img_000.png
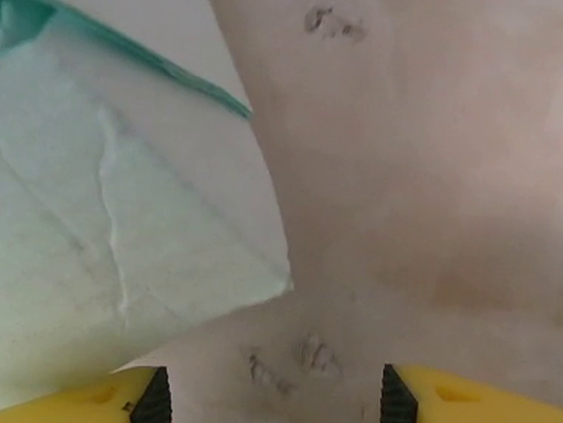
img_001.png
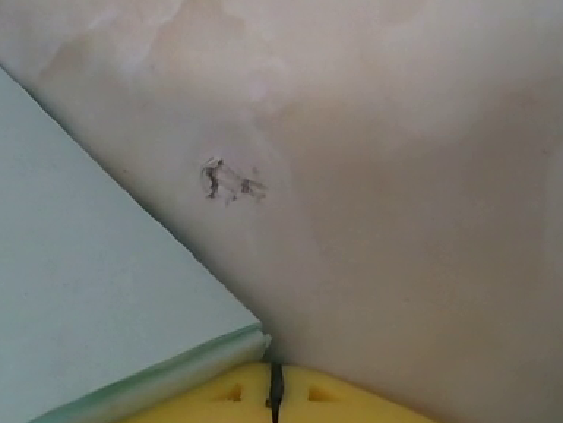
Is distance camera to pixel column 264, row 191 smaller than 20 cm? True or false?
True
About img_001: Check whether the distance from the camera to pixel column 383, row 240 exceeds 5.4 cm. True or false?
True
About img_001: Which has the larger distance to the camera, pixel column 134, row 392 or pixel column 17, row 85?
Pixel column 17, row 85
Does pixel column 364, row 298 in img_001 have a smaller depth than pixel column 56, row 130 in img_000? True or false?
False
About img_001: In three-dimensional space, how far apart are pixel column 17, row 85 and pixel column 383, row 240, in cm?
9.0 cm
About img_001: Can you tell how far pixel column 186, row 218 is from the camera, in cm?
10.2 cm
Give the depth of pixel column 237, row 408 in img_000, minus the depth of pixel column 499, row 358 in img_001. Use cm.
4.7 cm
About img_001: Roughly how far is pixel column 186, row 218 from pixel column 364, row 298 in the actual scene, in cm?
3.7 cm
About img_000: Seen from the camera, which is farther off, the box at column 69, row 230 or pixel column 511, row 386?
Pixel column 511, row 386
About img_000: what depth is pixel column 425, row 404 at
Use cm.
7.7 cm
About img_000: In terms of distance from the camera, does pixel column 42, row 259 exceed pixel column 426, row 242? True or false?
False
